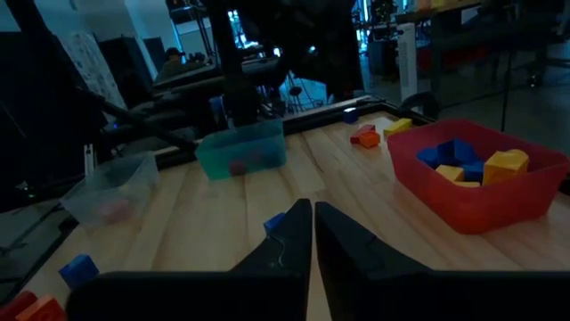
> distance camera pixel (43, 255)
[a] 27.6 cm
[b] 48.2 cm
b
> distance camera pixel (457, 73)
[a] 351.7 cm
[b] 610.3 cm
a
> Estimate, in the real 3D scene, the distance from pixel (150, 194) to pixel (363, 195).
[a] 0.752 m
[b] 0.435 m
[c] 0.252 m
b
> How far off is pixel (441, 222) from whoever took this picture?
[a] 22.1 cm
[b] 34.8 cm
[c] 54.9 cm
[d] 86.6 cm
b
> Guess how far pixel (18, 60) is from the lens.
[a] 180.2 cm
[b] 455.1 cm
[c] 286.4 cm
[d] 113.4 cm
c
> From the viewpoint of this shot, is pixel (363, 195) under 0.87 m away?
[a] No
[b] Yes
b
